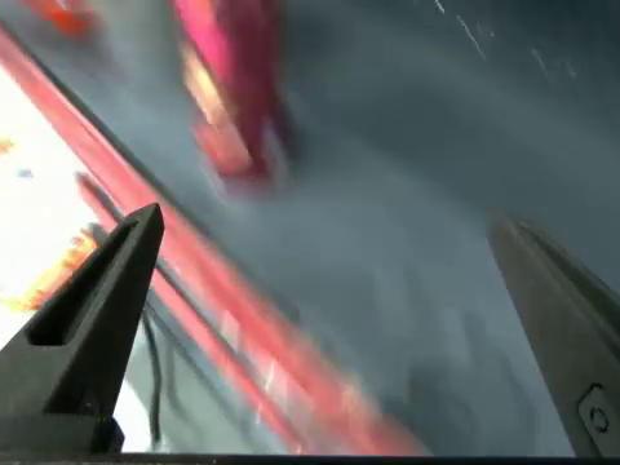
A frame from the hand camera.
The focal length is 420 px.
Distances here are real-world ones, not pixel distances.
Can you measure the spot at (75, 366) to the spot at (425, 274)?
0.235 m.
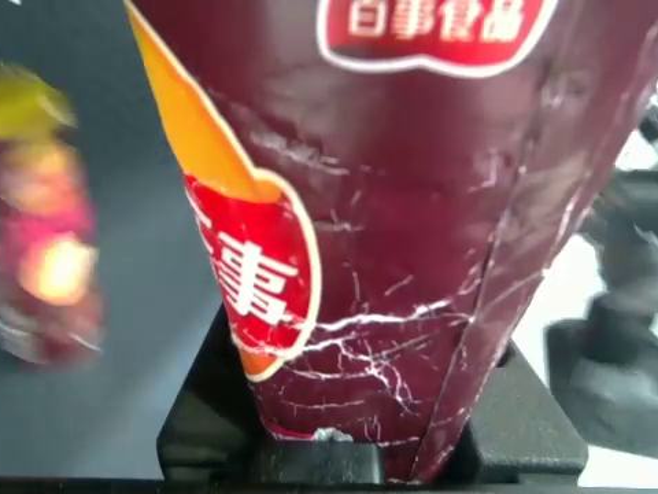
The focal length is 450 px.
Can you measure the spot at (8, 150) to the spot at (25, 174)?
0.013 m.
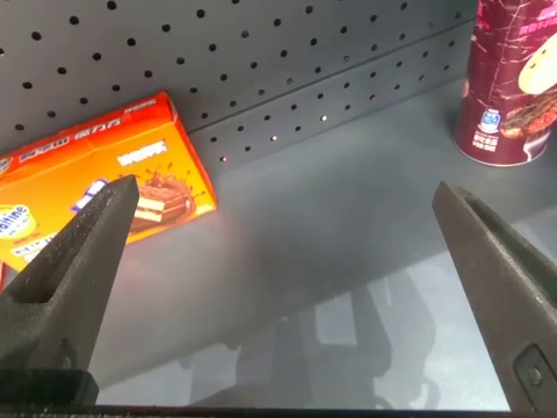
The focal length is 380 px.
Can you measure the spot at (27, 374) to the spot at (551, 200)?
0.326 m.
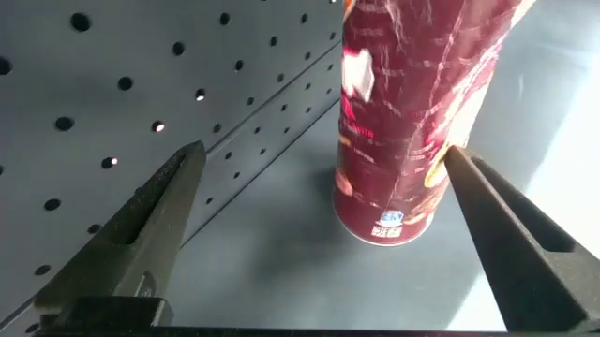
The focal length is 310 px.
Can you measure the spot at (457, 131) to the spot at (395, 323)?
0.113 m.
